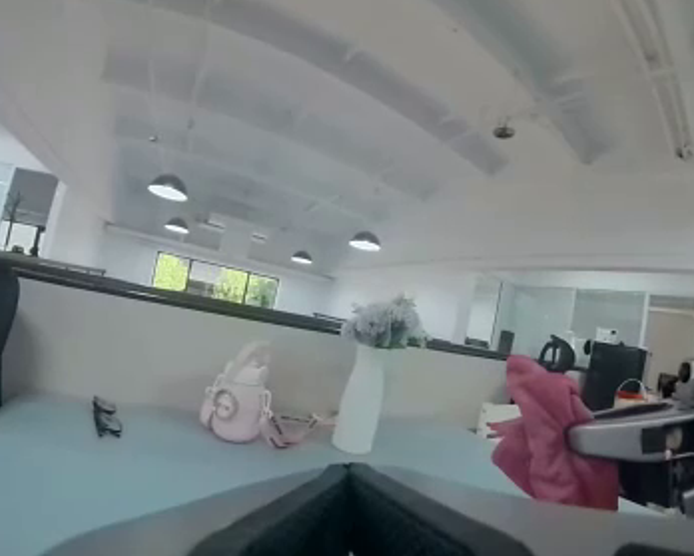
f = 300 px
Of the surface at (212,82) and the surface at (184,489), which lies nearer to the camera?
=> surface at (184,489)
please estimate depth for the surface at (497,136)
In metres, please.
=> 2.40
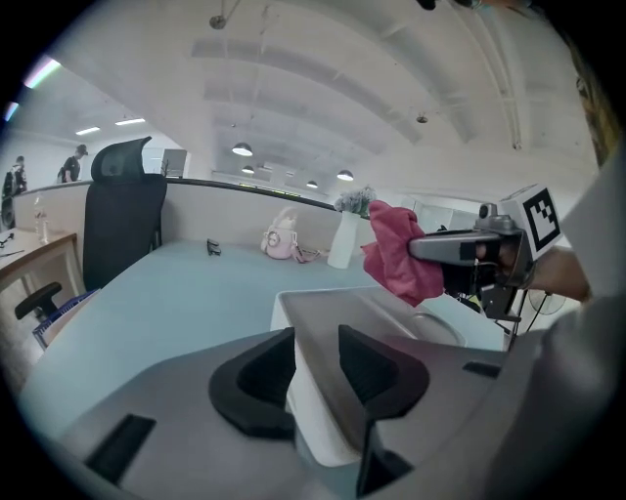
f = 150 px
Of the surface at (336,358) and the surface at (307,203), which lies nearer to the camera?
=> surface at (336,358)
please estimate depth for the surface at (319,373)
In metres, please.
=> 0.10
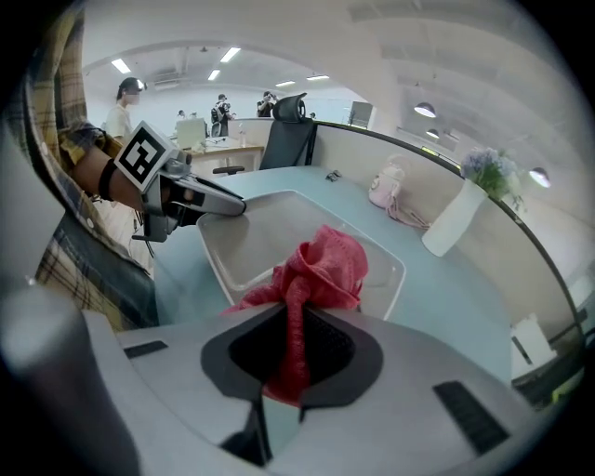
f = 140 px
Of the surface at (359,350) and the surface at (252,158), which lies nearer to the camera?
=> surface at (359,350)
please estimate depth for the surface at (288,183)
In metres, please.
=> 0.52
